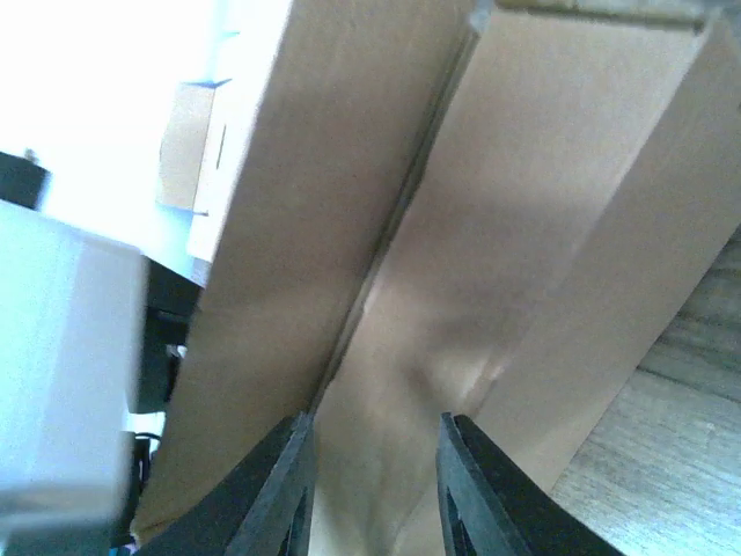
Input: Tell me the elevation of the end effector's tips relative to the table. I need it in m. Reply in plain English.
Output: The drop is 0.112m.
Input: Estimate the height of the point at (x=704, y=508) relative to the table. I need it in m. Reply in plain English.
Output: Its height is 0.000m.
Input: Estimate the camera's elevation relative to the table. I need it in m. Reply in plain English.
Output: The camera is at 0.174m.
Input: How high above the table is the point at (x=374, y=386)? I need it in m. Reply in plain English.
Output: Its height is 0.093m.
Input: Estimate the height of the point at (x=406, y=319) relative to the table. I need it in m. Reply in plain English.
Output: Its height is 0.093m.
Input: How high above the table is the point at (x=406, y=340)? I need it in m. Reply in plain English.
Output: It's 0.093m up.
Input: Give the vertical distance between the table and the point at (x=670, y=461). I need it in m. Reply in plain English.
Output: Its height is 0.000m.
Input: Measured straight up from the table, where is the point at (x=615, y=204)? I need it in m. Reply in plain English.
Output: Its height is 0.087m.
